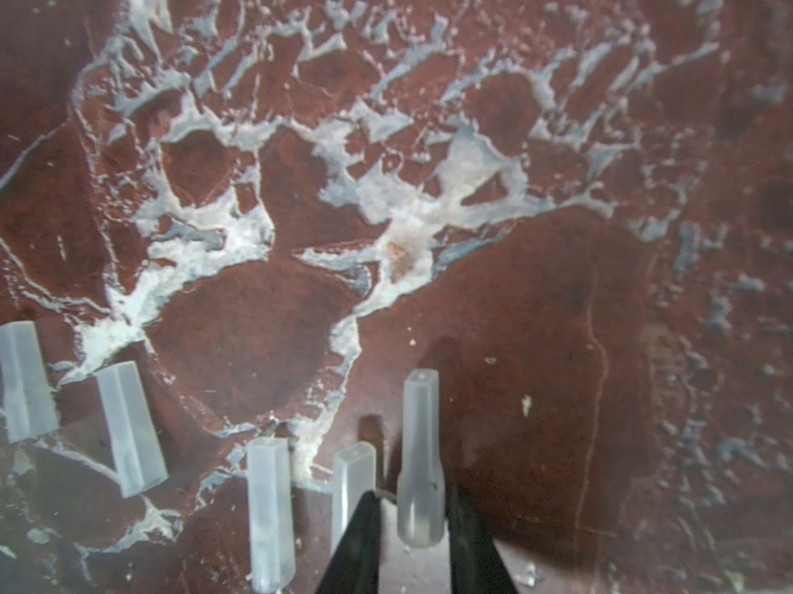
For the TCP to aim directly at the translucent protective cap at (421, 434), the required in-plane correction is zero centimetres to the right and two centimetres up.
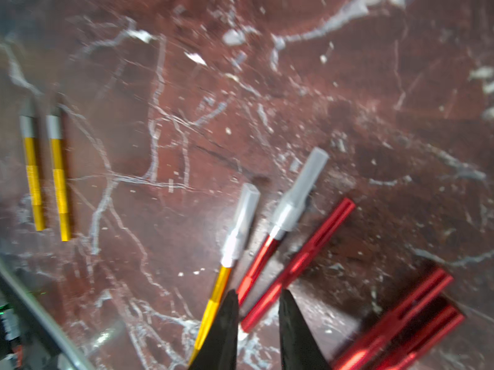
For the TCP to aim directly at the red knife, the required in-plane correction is two centimetres to the right and one centimetre up.
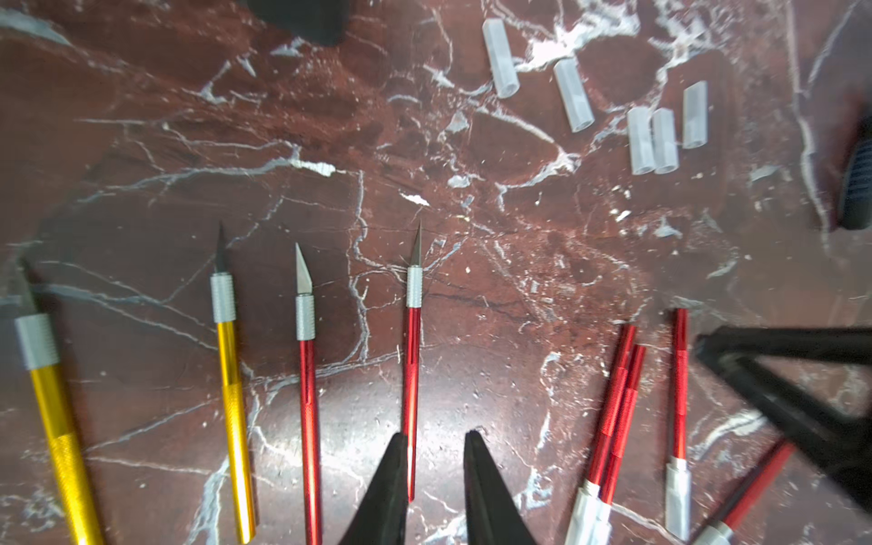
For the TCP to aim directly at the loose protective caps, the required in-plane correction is sixteen centimetres to the right and seven centimetres up.
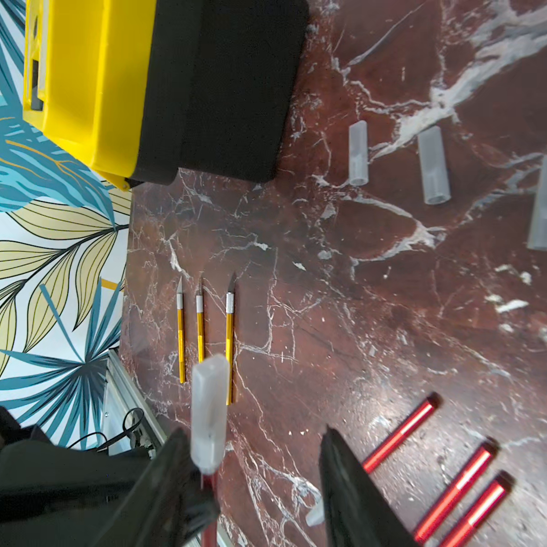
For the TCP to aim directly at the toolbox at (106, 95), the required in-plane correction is nine centimetres to the left and nine centimetres up.
